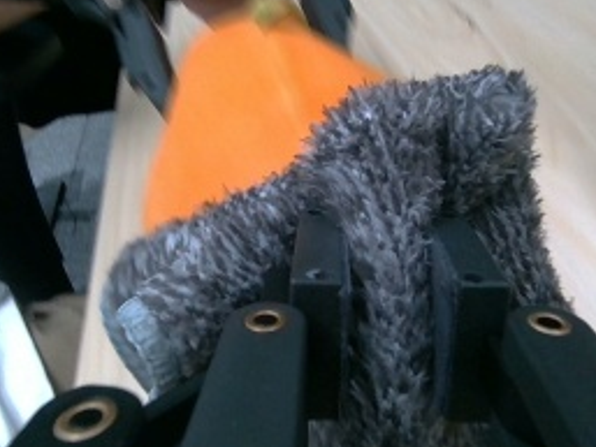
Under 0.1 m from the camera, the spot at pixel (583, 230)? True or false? False
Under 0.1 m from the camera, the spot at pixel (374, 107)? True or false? True
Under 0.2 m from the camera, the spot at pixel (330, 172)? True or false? True
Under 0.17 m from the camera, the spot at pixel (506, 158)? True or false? True
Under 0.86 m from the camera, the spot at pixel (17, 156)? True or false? True
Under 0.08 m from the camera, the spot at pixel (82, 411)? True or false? True
